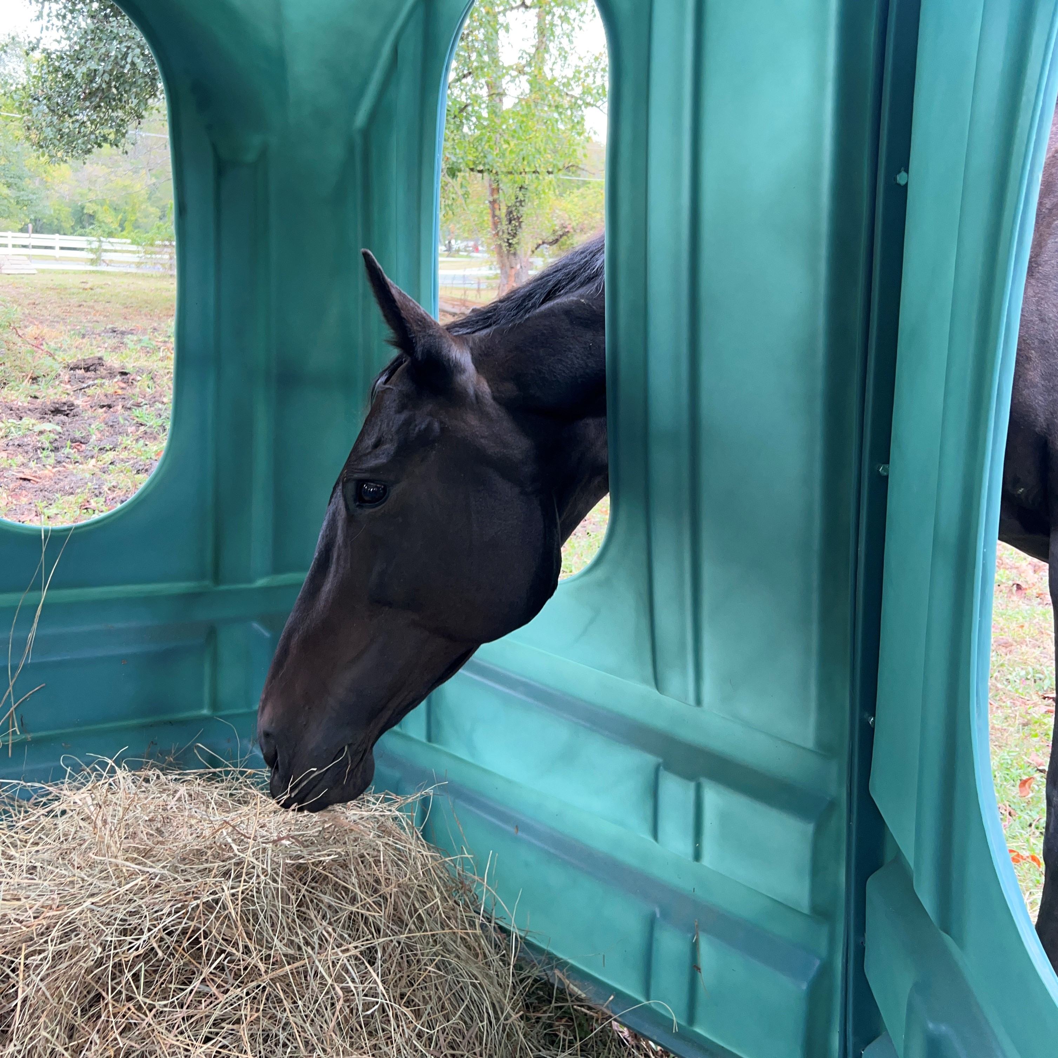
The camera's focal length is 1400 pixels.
What distance is the horse seen at (439, 518) from the camera at? -> 1.76 m
Work out how far the spot at (347, 69) is from the camera's viewpoint. -> 2.38 m
Tell me the distance between the camera and the spot at (41, 481). -> 2.53 m
How far is the horse seen at (439, 518) from the spot at (41, 481)? -> 1.09 m
I need to know which of the spot at (305, 345) and the spot at (347, 736) is farther from the camera. -> the spot at (305, 345)
what is distance between the spot at (347, 736) and the spot at (347, 69) -> 1.19 m
